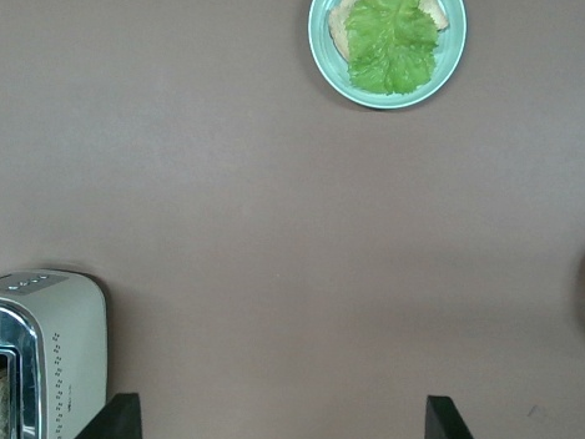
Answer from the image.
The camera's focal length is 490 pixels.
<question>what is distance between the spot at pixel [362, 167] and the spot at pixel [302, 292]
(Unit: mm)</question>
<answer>approx 185 mm</answer>
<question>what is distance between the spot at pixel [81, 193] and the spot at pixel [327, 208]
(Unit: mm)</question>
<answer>approx 329 mm</answer>
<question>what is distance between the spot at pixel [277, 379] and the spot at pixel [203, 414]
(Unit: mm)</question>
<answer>approx 115 mm</answer>
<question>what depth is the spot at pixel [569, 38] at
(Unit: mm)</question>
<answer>Its depth is about 624 mm.</answer>
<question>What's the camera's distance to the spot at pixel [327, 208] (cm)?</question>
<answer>It's roughly 64.6 cm from the lens.</answer>
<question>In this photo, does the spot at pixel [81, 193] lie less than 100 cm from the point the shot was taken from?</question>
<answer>Yes.</answer>
